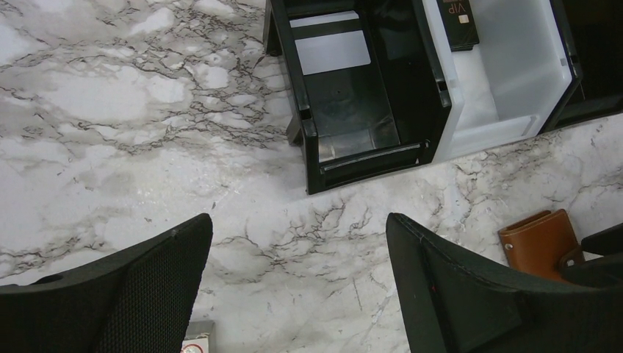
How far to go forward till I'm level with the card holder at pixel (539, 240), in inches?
roughly 3.0 inches
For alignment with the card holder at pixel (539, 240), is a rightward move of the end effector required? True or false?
true
